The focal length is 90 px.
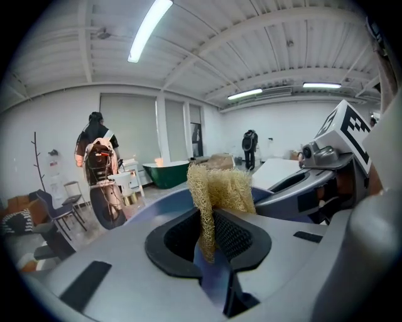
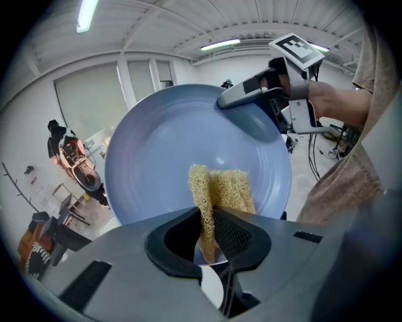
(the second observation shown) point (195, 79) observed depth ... 11.7 ft
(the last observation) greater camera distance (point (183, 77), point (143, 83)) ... point (183, 77)
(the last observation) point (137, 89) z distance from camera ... 6.4 ft
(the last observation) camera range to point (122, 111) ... 6.0 ft
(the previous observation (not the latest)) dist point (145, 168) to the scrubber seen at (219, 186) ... 7.6 ft
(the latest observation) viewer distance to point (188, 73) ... 10.3 ft
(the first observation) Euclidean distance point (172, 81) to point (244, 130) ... 11.7 ft
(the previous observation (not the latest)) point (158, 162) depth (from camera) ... 8.9 ft
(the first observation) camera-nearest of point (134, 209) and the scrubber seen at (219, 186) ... the scrubber seen at (219, 186)
